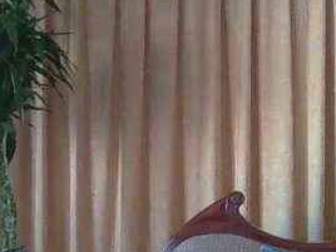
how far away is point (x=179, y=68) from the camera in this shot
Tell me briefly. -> Around 2.55 metres.
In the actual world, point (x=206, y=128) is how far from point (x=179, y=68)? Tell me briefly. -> It's about 0.34 metres.
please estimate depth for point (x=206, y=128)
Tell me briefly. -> The depth is 2.51 metres.
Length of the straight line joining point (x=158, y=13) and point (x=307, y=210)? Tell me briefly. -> Straight line: 1.23 metres.
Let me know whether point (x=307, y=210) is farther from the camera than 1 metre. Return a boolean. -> True
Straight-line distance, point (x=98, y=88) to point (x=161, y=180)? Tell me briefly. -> Roughly 0.59 metres.
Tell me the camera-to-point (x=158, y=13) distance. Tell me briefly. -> Its depth is about 2.58 metres.
